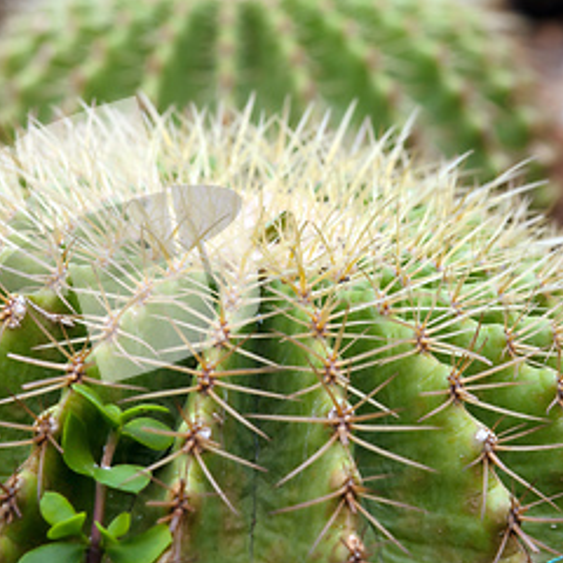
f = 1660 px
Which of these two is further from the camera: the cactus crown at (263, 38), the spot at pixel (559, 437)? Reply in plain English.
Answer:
The cactus crown at (263, 38).
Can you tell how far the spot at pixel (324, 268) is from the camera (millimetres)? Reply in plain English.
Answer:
Approximately 683 mm.
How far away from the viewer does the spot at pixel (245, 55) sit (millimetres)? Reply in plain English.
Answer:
1063 mm.
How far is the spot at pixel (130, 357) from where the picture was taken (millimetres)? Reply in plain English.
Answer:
Maybe 645 mm.
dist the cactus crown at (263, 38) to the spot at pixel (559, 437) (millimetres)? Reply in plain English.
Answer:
About 461 mm, straight-line.
